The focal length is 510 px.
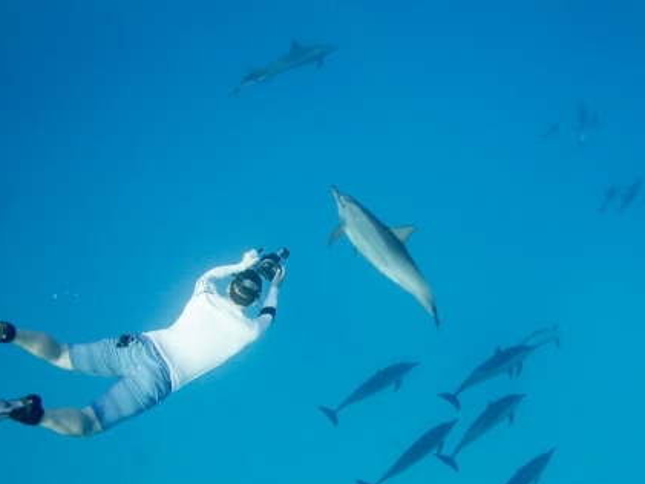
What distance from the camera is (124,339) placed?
197 inches

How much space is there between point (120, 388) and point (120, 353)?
353 mm

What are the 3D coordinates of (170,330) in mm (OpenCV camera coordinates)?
(-1597, 924, 5260)

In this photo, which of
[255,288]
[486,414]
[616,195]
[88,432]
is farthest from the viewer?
[616,195]

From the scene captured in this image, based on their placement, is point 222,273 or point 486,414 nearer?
point 222,273

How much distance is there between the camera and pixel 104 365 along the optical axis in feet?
16.5

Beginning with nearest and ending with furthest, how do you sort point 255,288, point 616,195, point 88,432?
point 88,432 < point 255,288 < point 616,195

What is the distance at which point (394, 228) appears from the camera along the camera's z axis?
586cm

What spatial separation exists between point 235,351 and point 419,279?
2064 mm

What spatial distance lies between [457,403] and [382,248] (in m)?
7.02

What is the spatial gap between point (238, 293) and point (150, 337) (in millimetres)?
995

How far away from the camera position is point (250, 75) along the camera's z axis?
628 inches

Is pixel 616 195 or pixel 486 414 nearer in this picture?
pixel 486 414

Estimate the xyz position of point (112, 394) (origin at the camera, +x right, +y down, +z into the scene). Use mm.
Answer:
(-2030, 1470, 4815)

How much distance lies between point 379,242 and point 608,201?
659 inches

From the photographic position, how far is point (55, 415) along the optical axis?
4175 millimetres

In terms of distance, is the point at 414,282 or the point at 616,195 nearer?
the point at 414,282

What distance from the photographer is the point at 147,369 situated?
4.93 m

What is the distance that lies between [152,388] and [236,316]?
1.08 meters

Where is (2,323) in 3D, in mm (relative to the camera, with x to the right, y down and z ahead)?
(-2985, 762, 4617)

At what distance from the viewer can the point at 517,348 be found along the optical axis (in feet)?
36.4

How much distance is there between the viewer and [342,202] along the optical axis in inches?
221

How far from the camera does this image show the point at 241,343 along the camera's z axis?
209 inches
